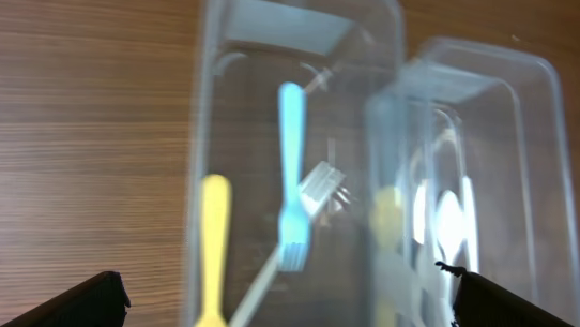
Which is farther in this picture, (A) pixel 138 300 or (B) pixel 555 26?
(B) pixel 555 26

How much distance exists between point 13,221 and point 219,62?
0.629 ft

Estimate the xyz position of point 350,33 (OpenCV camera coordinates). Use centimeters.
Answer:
(4.9, -10.5, 28.1)

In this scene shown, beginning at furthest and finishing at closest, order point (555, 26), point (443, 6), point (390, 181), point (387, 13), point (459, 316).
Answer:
point (555, 26) > point (443, 6) > point (390, 181) > point (387, 13) > point (459, 316)

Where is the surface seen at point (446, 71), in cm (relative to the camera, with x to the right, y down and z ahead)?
(13.2, -7.8, 29.2)

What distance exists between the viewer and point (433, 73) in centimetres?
29.7

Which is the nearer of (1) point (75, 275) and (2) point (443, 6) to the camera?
(1) point (75, 275)

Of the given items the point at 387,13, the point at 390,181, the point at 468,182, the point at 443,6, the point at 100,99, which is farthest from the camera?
the point at 443,6

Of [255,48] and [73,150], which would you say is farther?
[255,48]

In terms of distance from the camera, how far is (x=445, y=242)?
1.091ft

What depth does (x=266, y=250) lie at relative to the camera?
0.942 ft

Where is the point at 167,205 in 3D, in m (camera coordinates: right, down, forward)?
(-0.095, 0.032, 0.270)

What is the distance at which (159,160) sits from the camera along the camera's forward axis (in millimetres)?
273

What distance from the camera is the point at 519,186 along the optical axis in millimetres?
379

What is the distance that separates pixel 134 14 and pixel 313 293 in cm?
27.4

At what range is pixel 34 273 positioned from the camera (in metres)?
0.24

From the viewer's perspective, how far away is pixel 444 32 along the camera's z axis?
0.38 m

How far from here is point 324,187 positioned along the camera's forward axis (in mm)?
310

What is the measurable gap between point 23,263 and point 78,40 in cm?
16.8

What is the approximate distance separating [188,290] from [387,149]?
0.21m

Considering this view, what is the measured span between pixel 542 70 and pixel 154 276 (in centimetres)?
34.3

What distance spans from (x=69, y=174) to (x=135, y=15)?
0.448ft

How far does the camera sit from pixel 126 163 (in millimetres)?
266
